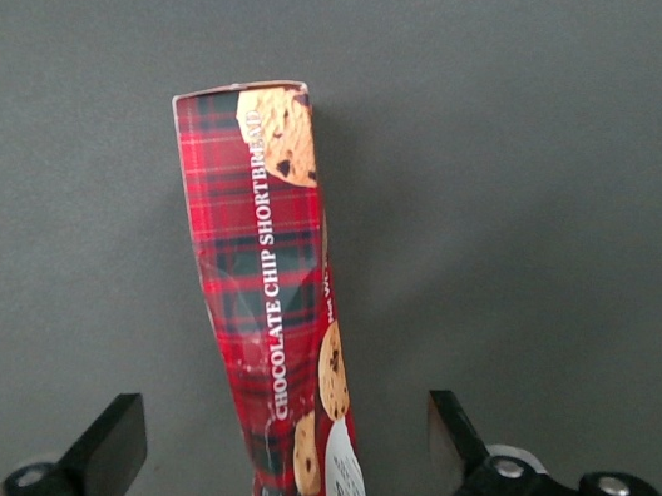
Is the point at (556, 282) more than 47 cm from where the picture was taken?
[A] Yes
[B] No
B
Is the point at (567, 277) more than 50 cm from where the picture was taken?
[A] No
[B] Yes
A
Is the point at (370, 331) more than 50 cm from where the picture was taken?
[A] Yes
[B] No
B
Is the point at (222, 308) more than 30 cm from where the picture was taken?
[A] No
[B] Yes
A
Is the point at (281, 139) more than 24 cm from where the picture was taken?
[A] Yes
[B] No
B
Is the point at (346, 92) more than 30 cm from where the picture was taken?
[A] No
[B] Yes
A
